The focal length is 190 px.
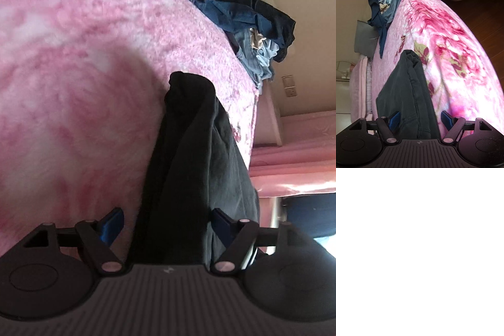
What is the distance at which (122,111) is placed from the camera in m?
0.170

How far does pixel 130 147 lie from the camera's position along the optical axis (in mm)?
172

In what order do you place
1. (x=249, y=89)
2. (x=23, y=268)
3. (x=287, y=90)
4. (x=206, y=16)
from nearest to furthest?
(x=23, y=268) → (x=206, y=16) → (x=249, y=89) → (x=287, y=90)

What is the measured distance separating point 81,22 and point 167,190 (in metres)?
0.178

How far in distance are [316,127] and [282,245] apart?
4.080ft

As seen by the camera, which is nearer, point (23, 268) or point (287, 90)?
point (23, 268)

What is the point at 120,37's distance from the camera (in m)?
0.176

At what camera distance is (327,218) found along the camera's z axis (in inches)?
33.71

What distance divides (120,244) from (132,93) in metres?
0.141

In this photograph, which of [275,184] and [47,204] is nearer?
[47,204]

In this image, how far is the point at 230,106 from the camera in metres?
0.380

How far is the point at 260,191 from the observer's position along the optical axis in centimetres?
92.2

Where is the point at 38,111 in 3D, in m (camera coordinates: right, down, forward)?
(-0.092, -0.039, 0.111)

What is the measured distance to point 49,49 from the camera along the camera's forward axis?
0.375 ft

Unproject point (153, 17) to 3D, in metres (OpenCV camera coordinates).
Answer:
(-0.022, -0.222, 0.224)

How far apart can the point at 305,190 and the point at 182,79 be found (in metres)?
0.882

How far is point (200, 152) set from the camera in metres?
0.155

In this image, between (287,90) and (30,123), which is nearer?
(30,123)

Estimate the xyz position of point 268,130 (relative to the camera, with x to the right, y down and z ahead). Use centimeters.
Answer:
(55.2, -20.9, 96.2)

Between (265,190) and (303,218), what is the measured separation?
0.406m

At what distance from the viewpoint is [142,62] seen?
19.8 cm

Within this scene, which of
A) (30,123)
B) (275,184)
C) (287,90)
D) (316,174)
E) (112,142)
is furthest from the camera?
(287,90)

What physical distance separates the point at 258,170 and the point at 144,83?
0.919 m
